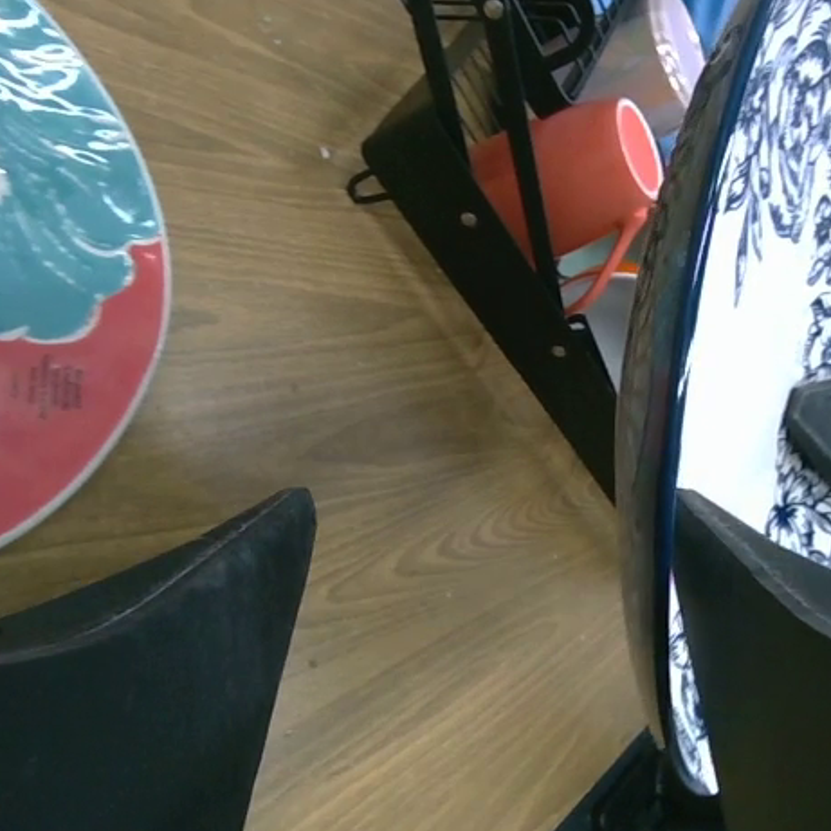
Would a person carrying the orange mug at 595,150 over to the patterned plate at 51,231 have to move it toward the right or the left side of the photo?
left
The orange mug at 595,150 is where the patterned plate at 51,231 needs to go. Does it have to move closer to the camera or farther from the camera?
farther
